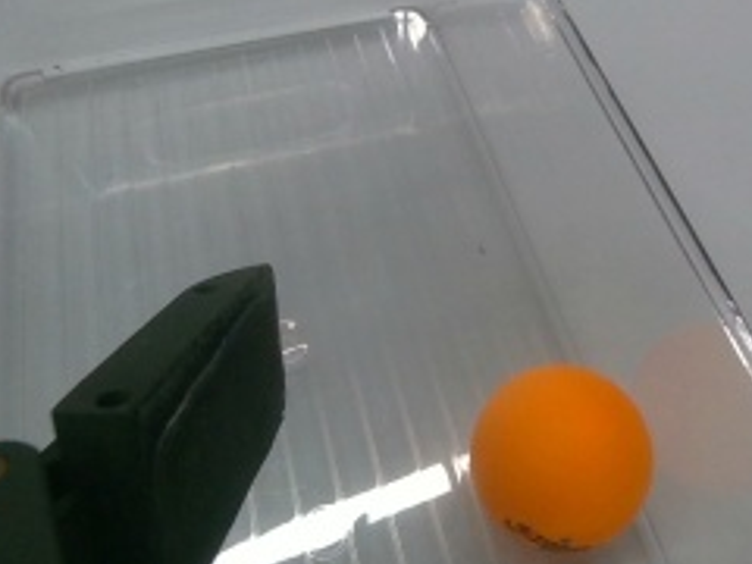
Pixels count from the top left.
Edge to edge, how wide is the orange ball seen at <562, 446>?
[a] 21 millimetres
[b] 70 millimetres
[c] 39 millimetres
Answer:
c
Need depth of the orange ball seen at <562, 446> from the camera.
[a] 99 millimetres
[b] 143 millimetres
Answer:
b
